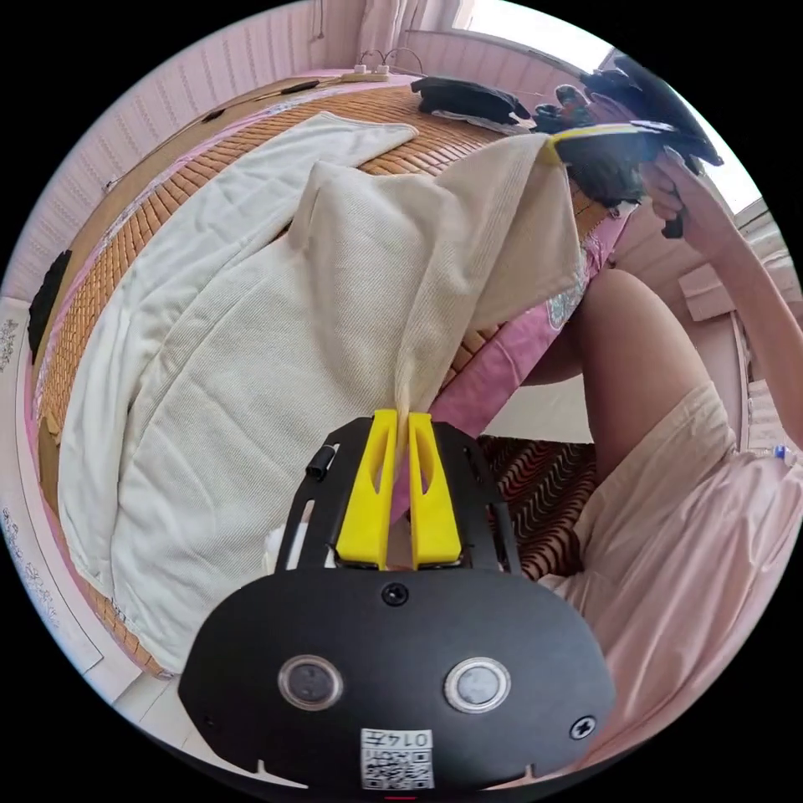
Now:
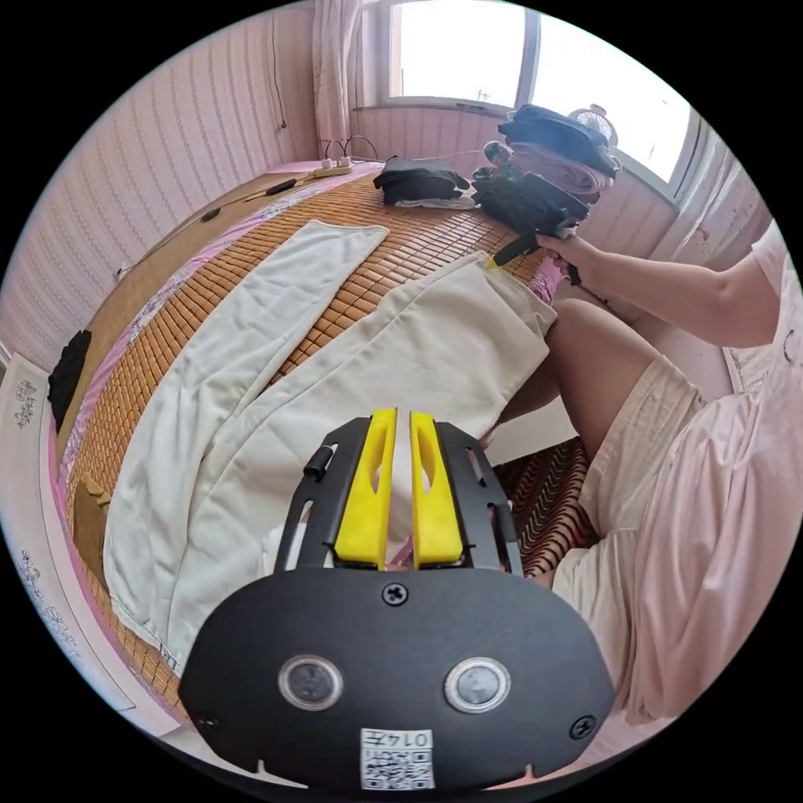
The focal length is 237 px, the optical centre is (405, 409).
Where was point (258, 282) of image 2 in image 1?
[235, 175]
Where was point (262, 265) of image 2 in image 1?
[245, 157]
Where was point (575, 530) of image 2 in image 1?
[563, 553]
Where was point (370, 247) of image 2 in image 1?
[389, 144]
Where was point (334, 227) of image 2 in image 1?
[348, 120]
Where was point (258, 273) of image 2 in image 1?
[238, 166]
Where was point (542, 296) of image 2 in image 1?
[592, 258]
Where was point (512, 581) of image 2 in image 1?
on the gripper
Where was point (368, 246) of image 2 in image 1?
[386, 142]
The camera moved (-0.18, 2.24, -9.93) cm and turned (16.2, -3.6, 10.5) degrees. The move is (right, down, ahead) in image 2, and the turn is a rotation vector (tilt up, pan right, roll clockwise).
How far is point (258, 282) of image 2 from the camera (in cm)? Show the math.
In image 1: (235, 175)
Lens distortion: too large to triangulate
Estimated depth ≈ 40.4 cm
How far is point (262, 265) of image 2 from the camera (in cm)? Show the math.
In image 1: (245, 157)
Lens distortion: too large to triangulate
Estimated depth ≈ 42.9 cm
